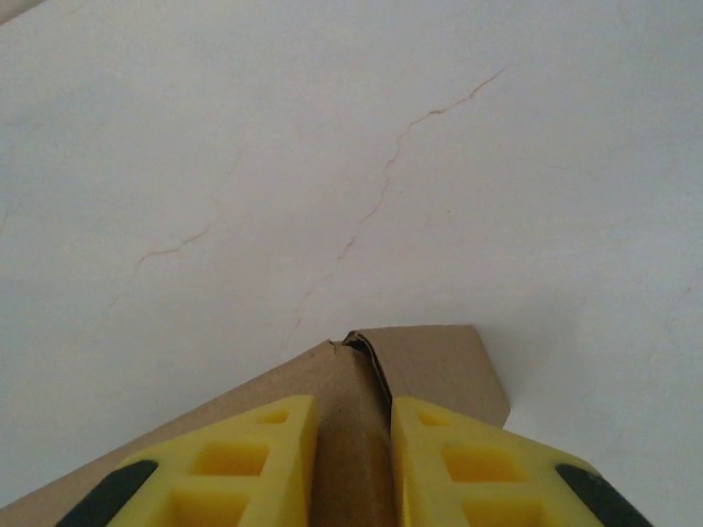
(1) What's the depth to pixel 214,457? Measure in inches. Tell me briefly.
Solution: From where the picture was taken, pixel 214,457 is about 2.8 inches away.
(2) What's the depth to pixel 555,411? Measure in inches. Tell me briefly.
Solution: From where the picture was taken, pixel 555,411 is about 8.8 inches away.
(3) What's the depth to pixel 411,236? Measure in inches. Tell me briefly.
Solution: From where the picture was taken, pixel 411,236 is about 10.4 inches away.
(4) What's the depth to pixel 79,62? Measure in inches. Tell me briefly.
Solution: From where the picture was taken, pixel 79,62 is about 16.5 inches away.
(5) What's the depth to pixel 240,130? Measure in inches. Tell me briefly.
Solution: From where the picture was taken, pixel 240,130 is about 12.9 inches away.
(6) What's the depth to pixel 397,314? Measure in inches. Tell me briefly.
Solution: From where the picture was taken, pixel 397,314 is about 10.4 inches away.
